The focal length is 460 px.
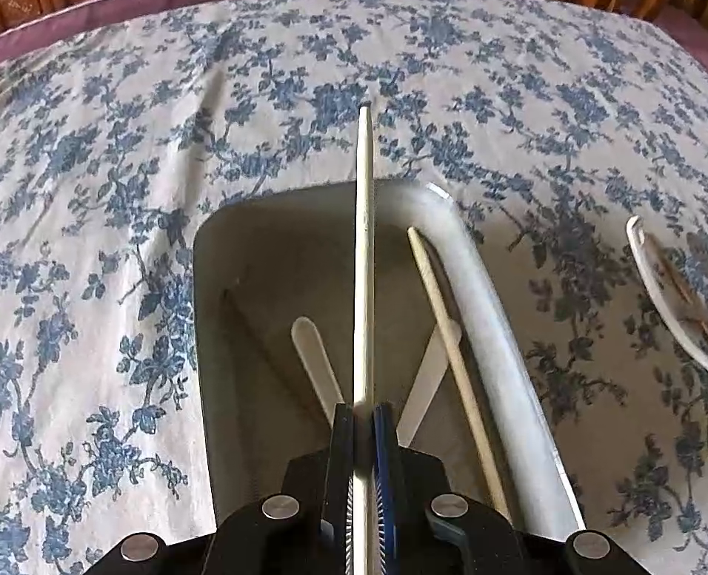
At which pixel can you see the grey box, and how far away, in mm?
[483, 274], 187 mm

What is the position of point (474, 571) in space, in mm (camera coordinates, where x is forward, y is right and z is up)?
(60, 19, -45)

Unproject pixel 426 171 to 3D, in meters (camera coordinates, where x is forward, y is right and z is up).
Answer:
(0.300, 0.049, 0.079)

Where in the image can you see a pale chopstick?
(363,245)

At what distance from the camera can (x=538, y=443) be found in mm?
154

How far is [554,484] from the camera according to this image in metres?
0.14

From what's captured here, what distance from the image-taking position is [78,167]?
0.30m

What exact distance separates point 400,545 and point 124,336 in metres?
0.20

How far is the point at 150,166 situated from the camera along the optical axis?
11.85 inches

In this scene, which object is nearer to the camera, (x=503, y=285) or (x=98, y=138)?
(x=503, y=285)

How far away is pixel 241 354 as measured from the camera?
21.9cm

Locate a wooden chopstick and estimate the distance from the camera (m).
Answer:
(451, 346), 0.211 m

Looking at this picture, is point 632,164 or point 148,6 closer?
point 632,164

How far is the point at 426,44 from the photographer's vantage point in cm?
41.0

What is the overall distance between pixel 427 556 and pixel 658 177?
0.38 metres

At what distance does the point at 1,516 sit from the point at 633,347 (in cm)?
36.6

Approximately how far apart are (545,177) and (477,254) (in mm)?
154

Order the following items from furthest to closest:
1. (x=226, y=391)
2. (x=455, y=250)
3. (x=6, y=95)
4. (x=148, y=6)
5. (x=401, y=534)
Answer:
(x=148, y=6) → (x=6, y=95) → (x=455, y=250) → (x=226, y=391) → (x=401, y=534)

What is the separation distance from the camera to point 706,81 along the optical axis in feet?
1.50

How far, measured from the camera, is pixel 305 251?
0.24 metres
